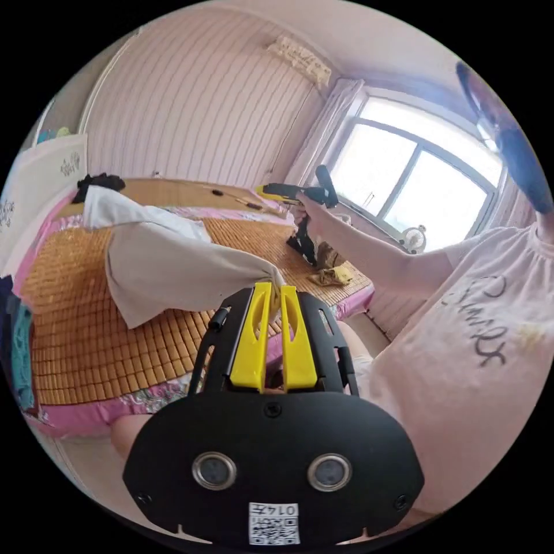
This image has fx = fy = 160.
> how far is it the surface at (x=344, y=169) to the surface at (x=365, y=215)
I get 0.91 m.
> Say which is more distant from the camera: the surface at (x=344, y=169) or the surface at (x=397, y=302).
The surface at (x=344, y=169), I'd say.
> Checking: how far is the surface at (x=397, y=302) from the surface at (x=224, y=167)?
approx 2.87 m
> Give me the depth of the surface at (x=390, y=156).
1.52 m or so.
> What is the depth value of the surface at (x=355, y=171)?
Its depth is about 1.98 m.
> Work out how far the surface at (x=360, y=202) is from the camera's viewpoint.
About 2.06 m from the camera.
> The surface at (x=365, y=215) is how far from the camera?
Roughly 1.95 m from the viewpoint.
